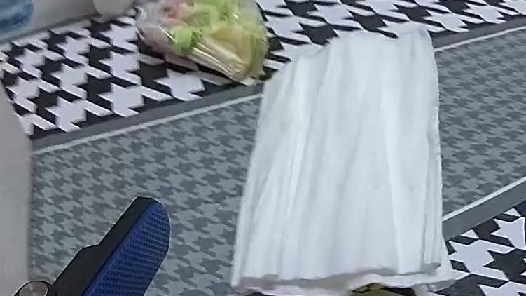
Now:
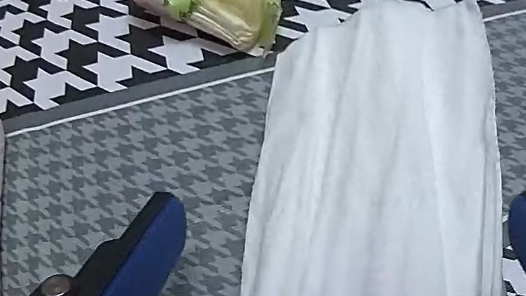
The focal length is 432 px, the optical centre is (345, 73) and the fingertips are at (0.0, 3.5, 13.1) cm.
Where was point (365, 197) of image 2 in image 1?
[331, 185]
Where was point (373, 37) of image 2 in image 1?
[342, 62]
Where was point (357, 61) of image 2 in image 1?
[328, 81]
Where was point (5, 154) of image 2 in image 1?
[33, 168]
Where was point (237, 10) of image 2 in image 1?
[231, 46]
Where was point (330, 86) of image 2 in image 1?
[306, 102]
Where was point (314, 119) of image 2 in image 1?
[292, 128]
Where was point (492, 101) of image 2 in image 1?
[438, 110]
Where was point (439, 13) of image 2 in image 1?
[399, 41]
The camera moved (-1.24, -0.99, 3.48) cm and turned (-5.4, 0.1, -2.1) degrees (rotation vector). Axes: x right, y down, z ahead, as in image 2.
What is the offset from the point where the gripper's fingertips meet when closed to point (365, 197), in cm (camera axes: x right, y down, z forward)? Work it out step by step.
Same point in image 1: (331, 185)
Lens distortion: small
Without the rotation = (331, 185) rotated by (5.4, -0.1, 2.1) degrees = (327, 142)
Disparity in y = 142 - 197 = -55 px
Pixels from centre = 142 - 73 = 69 px
Depth = (focal length × move down - pixels from centre × move ahead) / disparity = (432 × (-0.99) - 69 × 3.48) / (-55) = (-427.68 - 240.12) / (-55) = -667.8 / (-55) = 12.1 cm
Right of the camera = (x - centre x) × depth / focal length = (365 - 345) × 12.1 / 432 = 0.6 cm
Down from the camera = (y - centre y) × depth / focal length = (197 - 73) × 12.1 / 432 = 3.5 cm
From the fingertips = (right, down, depth) - fingertips = (0.6, 3.5, 12.1) - (0.0, 3.5, 13.1) = (0.6, 0.0, -1.0) cm
Is that point where the fingertips would close? yes
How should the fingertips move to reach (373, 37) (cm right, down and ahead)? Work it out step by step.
Same point in image 1: (342, 62)
Lens distortion: small
Without the rotation = (342, 62) rotated by (5.4, -0.1, 2.1) degrees = (342, 21)
Disparity in x = 342 - 373 = -31 px
Pixels from centre = 342 - 345 = -3 px
Depth = (focal length × move right - pixels from centre × move ahead) / disparity = (432 × (-1.24) - (-3) × 3.48) / (-31) = (-535.68 - (-10.44)) / (-31) = -525.24 / (-31) = 16.9 cm
Right of the camera = (x - centre x) × depth / focal length = (373 - 345) × 16.9 / 432 = 1.1 cm
Down from the camera = (y - centre y) × depth / focal length = (37 - 73) × 16.9 / 432 = -1.4 cm
From the fingertips = (right, down, depth) - fingertips = (1.1, -1.4, 16.9) - (0.0, 3.5, 13.1) = (1.1, -4.9, 3.8) cm
Is that point where the fingertips would close? no
